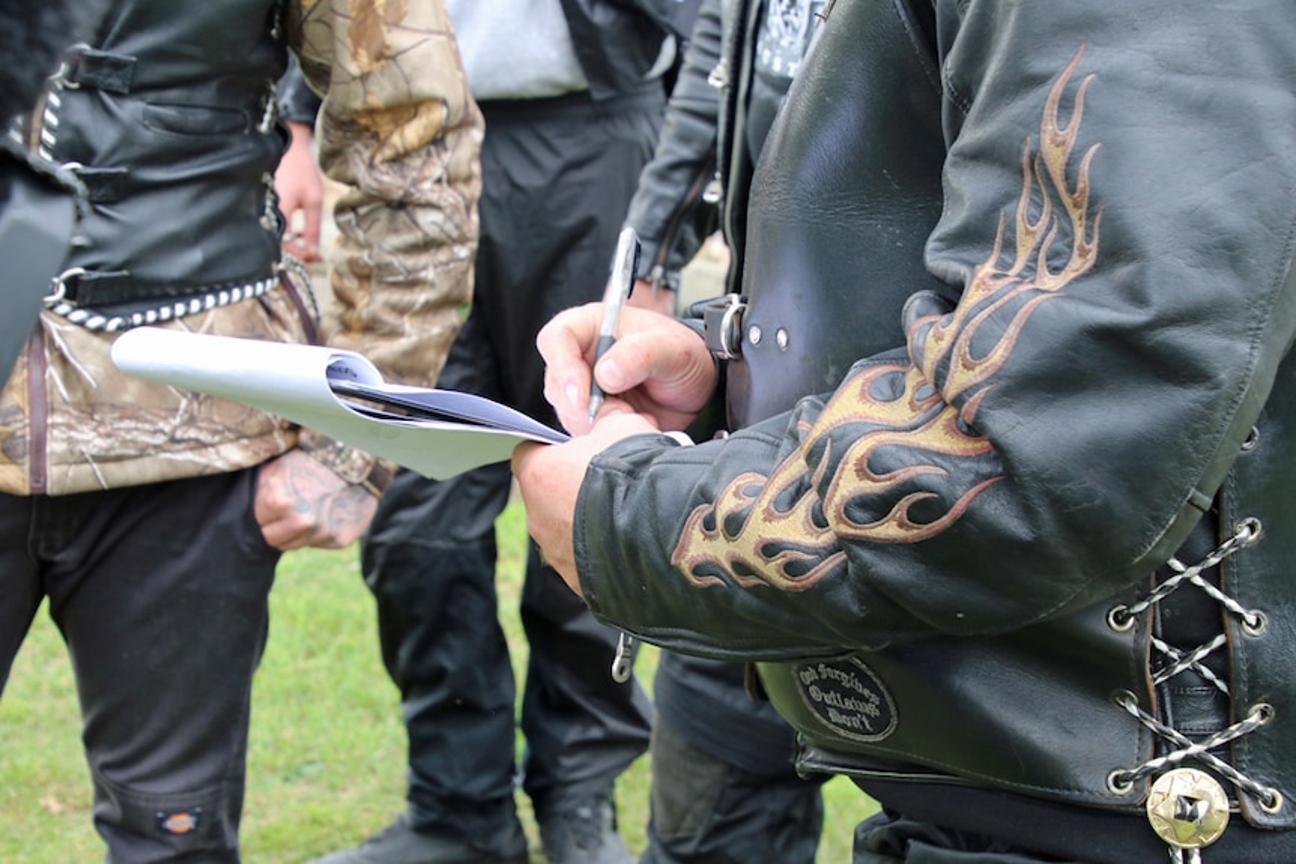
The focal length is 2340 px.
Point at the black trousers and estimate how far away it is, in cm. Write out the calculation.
Pixel: (453, 519)
Edges: (477, 831), (561, 98)
Size in the image = √((561 - 477)² + (831 - 98)²) = 738 px
True size ≈ 80.0 cm
Distance from the camera = focal length · true size / size in the image = 2340 · 80.0 / 738 = 253.7 cm
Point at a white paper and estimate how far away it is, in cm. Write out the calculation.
Pixel: (325, 409)
Edges: (118, 341), (560, 441)
Size in the image = √((560 - 118)² + (441 - 341)²) = 453 px
True size ≈ 28.2 cm
Distance from the camera = focal length · true size / size in the image = 2340 · 28.2 / 453 = 145.7 cm
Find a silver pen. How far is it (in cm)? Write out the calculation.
Pixel: (614, 305)
Edges: (590, 421), (632, 229)
Size in the image = √((632 - 590)² + (421 - 229)²) = 197 px
True size ≈ 13.0 cm
Distance from the camera = focal length · true size / size in the image = 2340 · 13.0 / 197 = 154.4 cm
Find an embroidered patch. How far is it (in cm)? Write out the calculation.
Pixel: (847, 697)
Edges: (797, 666), (895, 728)
Size in the image = √((895 - 797)² + (728 - 666)²) = 116 px
True size ≈ 7.0 cm
Distance from the camera = focal length · true size / size in the image = 2340 · 7.0 / 116 = 141.2 cm
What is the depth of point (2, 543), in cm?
181.1
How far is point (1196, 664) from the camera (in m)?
1.30
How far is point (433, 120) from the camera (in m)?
1.93
